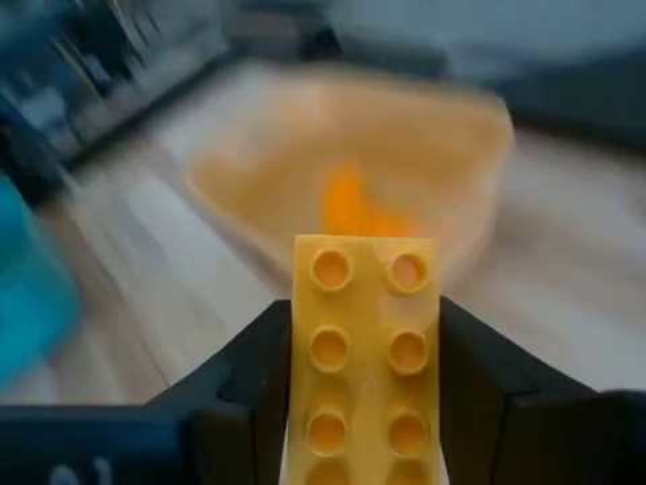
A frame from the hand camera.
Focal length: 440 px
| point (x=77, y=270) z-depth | 430 mm |
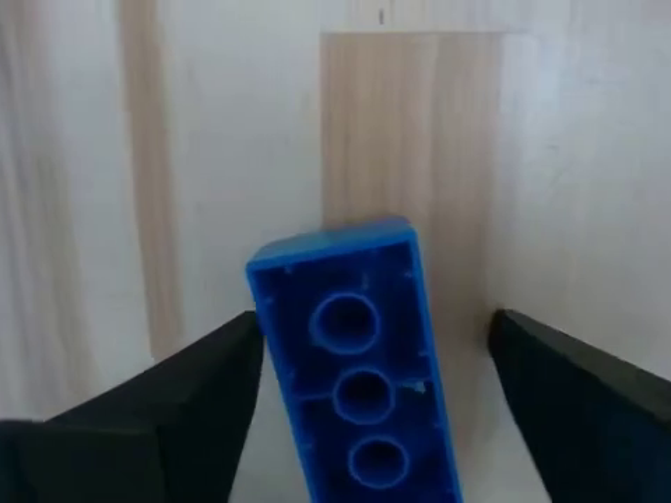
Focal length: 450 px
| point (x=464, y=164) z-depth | 97 mm |
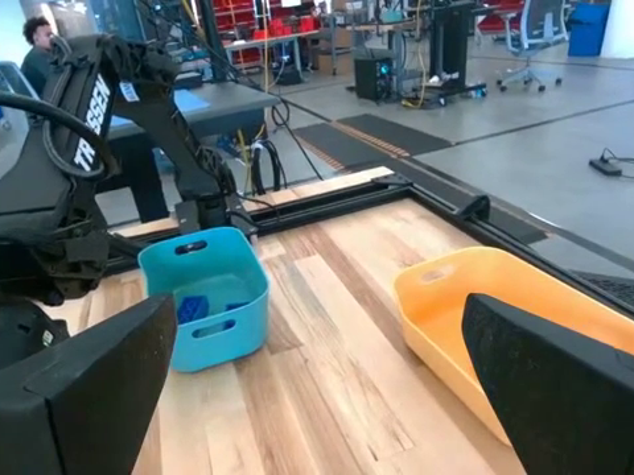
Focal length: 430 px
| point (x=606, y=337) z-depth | 402 mm |
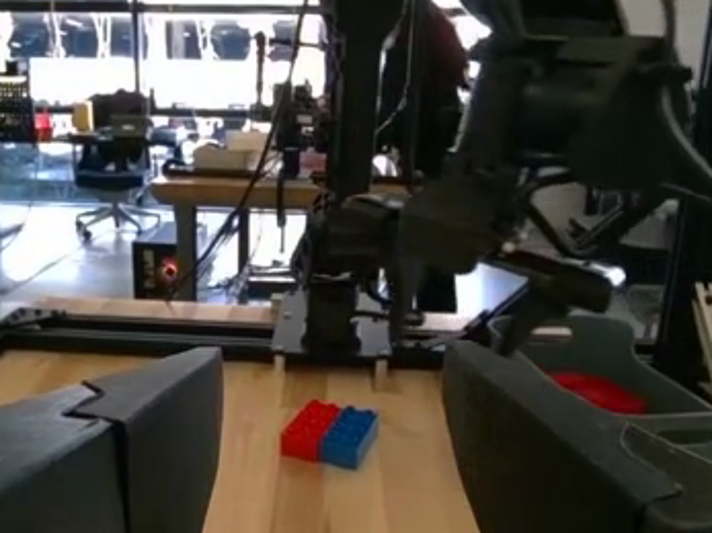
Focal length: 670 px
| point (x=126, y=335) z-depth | 721 mm |
